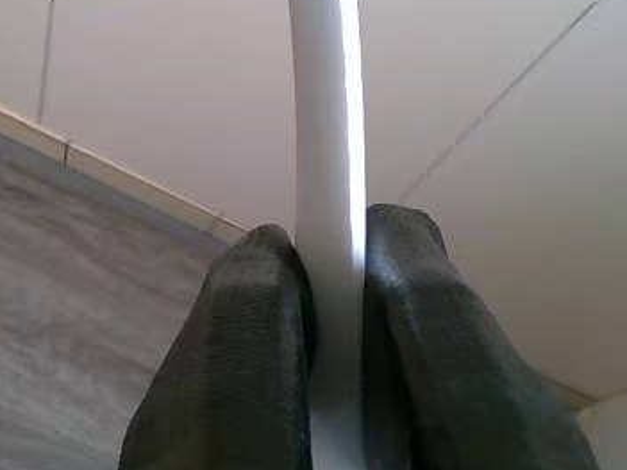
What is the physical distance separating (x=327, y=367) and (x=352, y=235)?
0.050ft

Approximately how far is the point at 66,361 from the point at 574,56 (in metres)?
0.597

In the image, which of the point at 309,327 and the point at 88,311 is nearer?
the point at 309,327

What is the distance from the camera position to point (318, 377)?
82 mm

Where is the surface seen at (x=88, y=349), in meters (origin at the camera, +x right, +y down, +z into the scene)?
(-0.258, 0.130, 0.804)

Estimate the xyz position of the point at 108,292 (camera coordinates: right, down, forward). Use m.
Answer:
(-0.247, 0.068, 0.843)

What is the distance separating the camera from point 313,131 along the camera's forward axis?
7.9 centimetres

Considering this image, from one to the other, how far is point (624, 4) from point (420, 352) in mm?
525

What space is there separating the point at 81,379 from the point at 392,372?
77.8 cm

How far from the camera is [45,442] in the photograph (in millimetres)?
738

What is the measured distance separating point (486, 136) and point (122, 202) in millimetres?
474

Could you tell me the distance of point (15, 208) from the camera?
0.850 meters

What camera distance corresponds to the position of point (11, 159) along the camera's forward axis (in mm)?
874

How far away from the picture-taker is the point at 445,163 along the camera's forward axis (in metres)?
0.692

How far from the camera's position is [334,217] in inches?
3.10

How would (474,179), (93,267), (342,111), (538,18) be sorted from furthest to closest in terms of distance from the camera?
1. (93,267)
2. (474,179)
3. (538,18)
4. (342,111)

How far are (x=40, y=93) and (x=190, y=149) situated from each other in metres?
0.190

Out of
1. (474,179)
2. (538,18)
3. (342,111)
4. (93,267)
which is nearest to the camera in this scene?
(342,111)

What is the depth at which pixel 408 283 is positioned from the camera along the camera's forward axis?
0.073m

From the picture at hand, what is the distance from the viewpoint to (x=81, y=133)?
2.750ft

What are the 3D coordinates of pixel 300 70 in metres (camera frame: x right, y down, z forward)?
(-0.002, -0.018, 0.079)

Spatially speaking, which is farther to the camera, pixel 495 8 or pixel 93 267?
pixel 93 267
